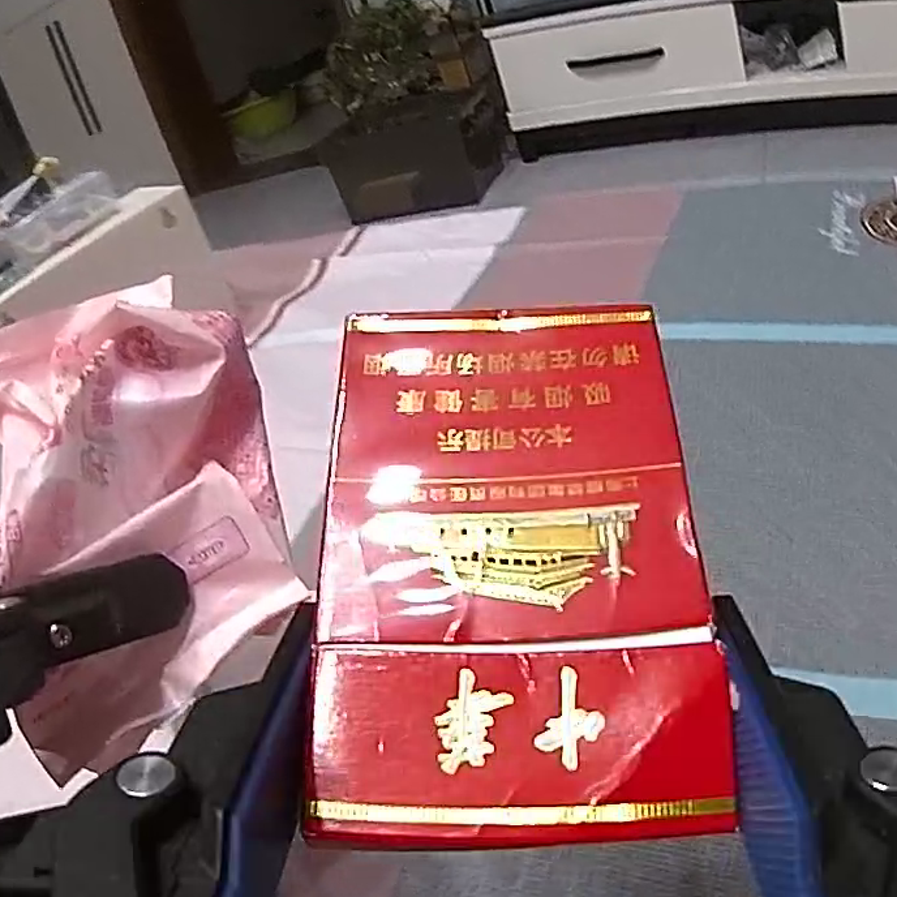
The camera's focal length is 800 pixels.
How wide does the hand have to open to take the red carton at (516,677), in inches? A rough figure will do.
around 2 inches

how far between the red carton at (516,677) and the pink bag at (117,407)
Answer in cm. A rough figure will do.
around 13 centimeters

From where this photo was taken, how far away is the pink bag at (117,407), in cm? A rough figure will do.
around 18 centimeters

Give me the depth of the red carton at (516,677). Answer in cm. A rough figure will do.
around 10 centimeters

